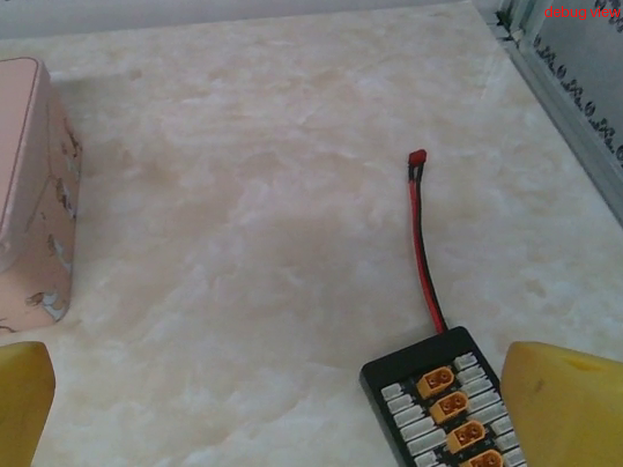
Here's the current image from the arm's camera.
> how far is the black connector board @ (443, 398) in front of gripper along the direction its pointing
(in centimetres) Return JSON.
{"value_cm": 9.9}
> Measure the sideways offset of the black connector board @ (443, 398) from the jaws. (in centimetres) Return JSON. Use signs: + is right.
{"right_cm": 8.8}
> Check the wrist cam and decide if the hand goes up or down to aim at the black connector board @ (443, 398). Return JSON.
{"value": "down"}
